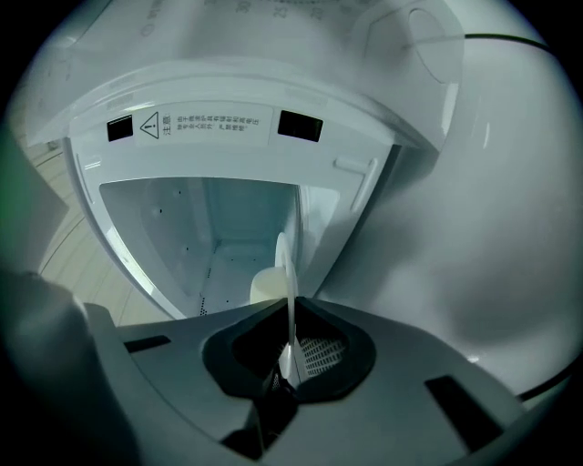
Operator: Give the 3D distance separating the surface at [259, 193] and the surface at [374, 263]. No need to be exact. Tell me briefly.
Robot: Straight line: 27 centimetres.
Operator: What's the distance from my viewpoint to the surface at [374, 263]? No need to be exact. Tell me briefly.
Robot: 11 centimetres.
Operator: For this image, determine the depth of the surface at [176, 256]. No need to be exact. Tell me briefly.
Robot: Depth: 19 centimetres.
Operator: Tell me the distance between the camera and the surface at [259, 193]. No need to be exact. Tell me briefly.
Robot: Somewhere near 31 centimetres.
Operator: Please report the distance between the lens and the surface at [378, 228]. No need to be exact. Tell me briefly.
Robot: It's 11 centimetres away.
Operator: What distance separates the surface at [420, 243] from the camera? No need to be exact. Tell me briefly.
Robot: Close to 7 centimetres.
